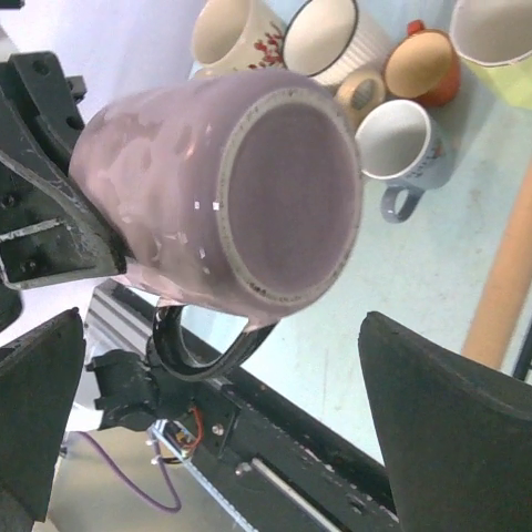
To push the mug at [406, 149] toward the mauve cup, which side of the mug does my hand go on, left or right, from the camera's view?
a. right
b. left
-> a
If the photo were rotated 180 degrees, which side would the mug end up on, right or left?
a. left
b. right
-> a
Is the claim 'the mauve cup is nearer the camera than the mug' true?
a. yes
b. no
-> a
